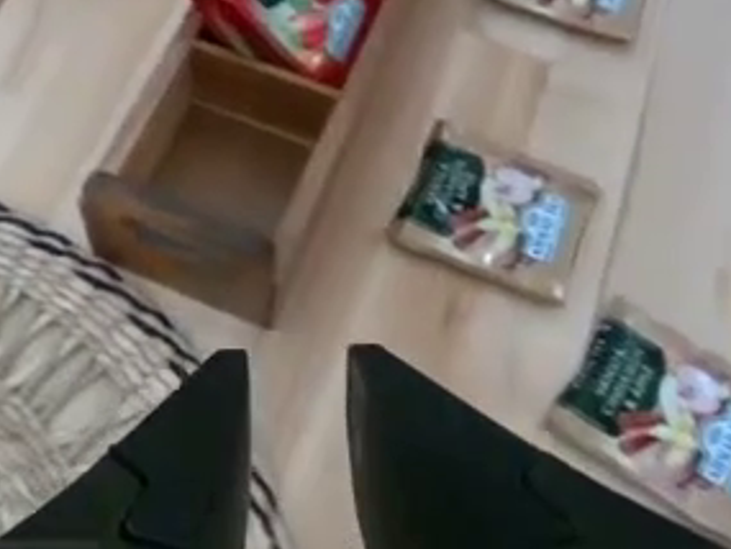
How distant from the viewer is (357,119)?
0.336 m

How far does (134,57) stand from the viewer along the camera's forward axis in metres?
0.372

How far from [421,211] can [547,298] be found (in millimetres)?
61

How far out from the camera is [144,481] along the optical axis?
0.220ft

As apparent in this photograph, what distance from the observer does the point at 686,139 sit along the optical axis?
395 mm

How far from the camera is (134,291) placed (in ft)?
1.054

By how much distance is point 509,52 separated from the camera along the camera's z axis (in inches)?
15.84

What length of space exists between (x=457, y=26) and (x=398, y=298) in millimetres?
145

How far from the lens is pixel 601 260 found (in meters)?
0.363

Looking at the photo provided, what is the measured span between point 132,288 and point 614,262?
19.8cm

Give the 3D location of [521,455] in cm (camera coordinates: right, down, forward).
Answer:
(1.3, 1.6, 7.8)

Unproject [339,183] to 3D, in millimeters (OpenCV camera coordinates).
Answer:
(-12, -39, 360)

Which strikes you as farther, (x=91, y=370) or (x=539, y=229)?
(x=539, y=229)

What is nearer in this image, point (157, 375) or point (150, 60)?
point (157, 375)

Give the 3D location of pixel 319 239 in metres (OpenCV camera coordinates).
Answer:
(-0.020, -0.015, 0.348)

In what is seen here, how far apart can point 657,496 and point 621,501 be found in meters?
0.273

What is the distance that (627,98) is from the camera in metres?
0.400

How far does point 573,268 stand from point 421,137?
85 millimetres

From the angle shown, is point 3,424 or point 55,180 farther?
point 55,180

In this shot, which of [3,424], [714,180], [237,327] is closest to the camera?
[3,424]

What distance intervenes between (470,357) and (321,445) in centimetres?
6.9

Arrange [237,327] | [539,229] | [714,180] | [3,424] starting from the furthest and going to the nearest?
[714,180] → [539,229] → [237,327] → [3,424]

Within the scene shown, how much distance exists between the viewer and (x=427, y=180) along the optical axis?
0.363 m
